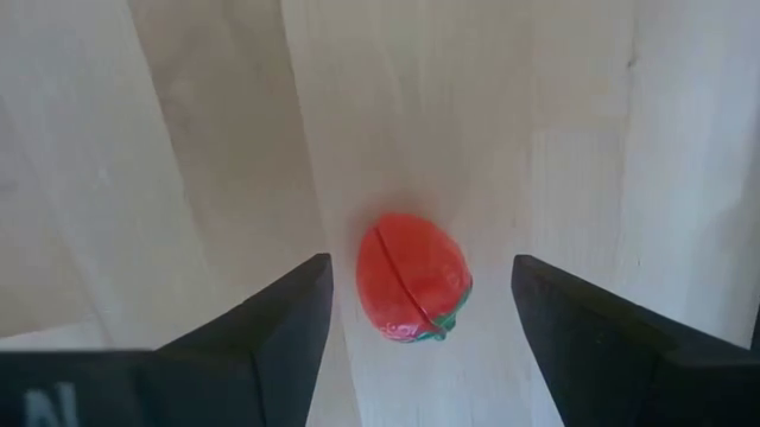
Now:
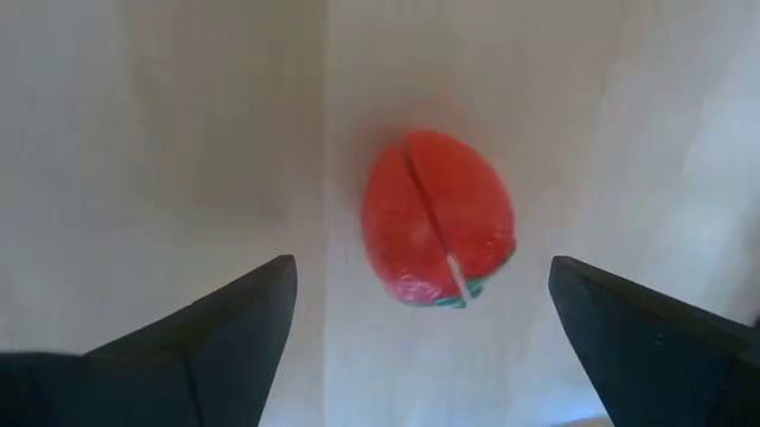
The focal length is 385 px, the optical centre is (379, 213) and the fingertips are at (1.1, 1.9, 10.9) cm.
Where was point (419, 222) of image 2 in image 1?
[392, 282]
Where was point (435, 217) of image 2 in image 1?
[403, 276]
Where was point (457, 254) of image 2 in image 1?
[424, 300]
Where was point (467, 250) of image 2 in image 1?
[431, 296]
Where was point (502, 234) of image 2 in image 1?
[458, 279]
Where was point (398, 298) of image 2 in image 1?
[392, 339]
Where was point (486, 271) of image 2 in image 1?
[451, 308]
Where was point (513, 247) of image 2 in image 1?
[469, 286]
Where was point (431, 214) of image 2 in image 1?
[397, 274]
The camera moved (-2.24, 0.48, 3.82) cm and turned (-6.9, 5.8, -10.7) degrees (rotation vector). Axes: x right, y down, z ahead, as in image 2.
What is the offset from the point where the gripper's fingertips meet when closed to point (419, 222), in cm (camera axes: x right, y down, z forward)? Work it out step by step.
In image 1: (392, 282)
Lens distortion: small
Without the rotation = (392, 282) rotated by (6.9, -5.8, 10.7) degrees = (345, 233)
Shift in x = 345 − 419 = -74 px
Pixels from centre = 345 − 379 = -34 px
Depth = (focal length × move right − pixels from centre × move ahead) ÷ shift = (385 × (-2.24) − (-34) × 3.82) ÷ (-74) = (-862.4 − (-129.88)) ÷ (-74) = -732.52 ÷ (-74) = 9.9 cm
Right of the camera = (x − centre x) × depth ÷ focal length = (419 − 379) × 9.9 ÷ 385 = 1.0 cm
Down from the camera = (y − centre y) × depth ÷ focal length = (222 − 213) × 9.9 ÷ 385 = 0.2 cm
Offset = (right, down, depth) − fingertips = (1.0, 0.2, 9.9) − (1.1, 1.9, 10.9) = (-0.1, -1.7, -1.0) cm
Between the fingers? no
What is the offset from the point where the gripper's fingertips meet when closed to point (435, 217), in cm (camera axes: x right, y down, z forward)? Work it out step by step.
In image 1: (403, 276)
Lens distortion: small
Without the rotation = (403, 276) rotated by (6.9, -5.8, 10.7) degrees = (356, 229)
Shift in x = 356 − 435 = -79 px
Pixels from centre = 356 − 379 = -23 px
Depth = (focal length × move right − pixels from centre × move ahead) ÷ shift = (385 × (-2.24) − (-23) × 3.82) ÷ (-79) = (-862.4 − (-87.86)) ÷ (-79) = -774.54 ÷ (-79) = 9.8 cm
Right of the camera = (x − centre x) × depth ÷ focal length = (435 − 379) × 9.8 ÷ 385 = 1.4 cm
Down from the camera = (y − centre y) × depth ÷ focal length = (217 − 213) × 9.8 ÷ 385 = 0.1 cm
Offset = (right, down, depth) − fingertips = (1.4, 0.1, 9.8) − (1.1, 1.9, 10.9) = (0.3, -1.8, -1.1) cm
Between the fingers? no
